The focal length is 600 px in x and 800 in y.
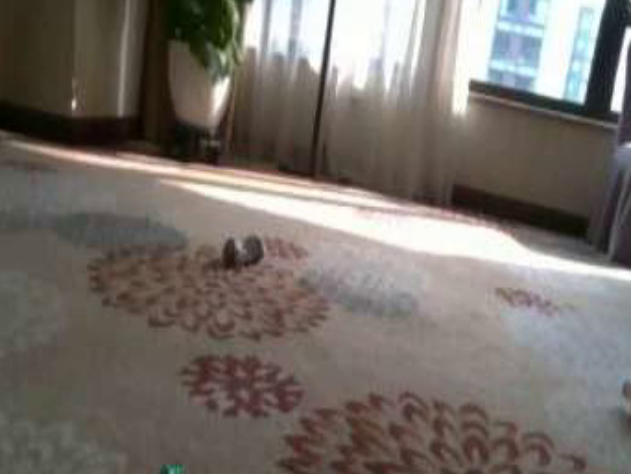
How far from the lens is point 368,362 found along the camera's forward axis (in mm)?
1176

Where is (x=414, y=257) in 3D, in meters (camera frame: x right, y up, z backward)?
(0.339, -0.055, -2.056)

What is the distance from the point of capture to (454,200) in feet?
11.171

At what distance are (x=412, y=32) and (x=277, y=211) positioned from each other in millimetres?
1371

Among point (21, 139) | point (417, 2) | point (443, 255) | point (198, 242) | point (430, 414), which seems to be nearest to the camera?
point (430, 414)

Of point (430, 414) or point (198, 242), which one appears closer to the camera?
point (430, 414)

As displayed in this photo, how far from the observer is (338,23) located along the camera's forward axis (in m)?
3.356

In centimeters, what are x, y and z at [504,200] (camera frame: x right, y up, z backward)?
(105.2, 15.0, -334.0)

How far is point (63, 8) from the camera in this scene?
271.4 centimetres

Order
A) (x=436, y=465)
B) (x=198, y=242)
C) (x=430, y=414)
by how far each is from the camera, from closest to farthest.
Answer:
1. (x=436, y=465)
2. (x=430, y=414)
3. (x=198, y=242)

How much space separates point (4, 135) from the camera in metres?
2.622

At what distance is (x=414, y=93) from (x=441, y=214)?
0.577 m

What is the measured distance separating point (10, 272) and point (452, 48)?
2.537m

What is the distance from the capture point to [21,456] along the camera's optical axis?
2.380ft

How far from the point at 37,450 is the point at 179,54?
2240mm

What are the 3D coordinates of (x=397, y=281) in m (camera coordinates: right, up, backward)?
(0.237, -0.098, -1.730)

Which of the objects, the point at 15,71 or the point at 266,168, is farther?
the point at 266,168

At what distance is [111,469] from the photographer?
0.736 meters

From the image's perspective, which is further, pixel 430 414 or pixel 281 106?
pixel 281 106

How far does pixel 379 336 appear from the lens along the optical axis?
131.5 cm

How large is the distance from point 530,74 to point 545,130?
29.5 cm

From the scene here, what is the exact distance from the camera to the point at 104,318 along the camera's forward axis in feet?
3.720

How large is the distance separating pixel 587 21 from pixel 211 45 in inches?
80.85
